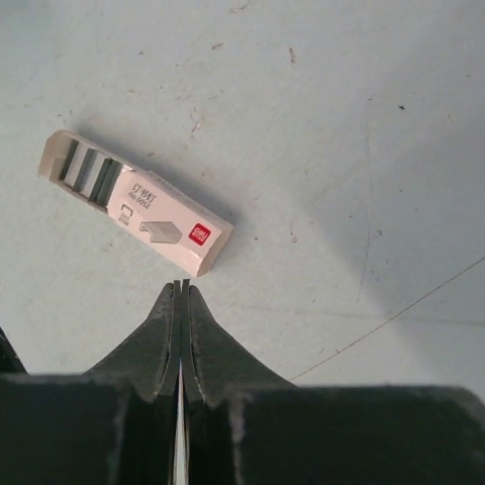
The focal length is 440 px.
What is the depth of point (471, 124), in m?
0.173
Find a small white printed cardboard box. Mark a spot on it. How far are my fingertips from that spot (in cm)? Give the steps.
Where the fingertips would meet: pixel (180, 292), depth ≈ 14.9 cm
Small white printed cardboard box: pixel (165, 219), depth ≈ 21.0 cm
Ahead = object depth − fingertip depth = 21.0 − 14.9 = 6.1 cm
Right of the fingertips ≈ -0.8 cm
Down from the fingertips ≈ -2.8 cm
Total distance = √(ahead² + right² + down²) = √(6.1² + (-0.8)² + (-2.8)²) = 6.8 cm
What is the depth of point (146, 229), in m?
0.215
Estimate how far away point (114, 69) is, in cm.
23.6
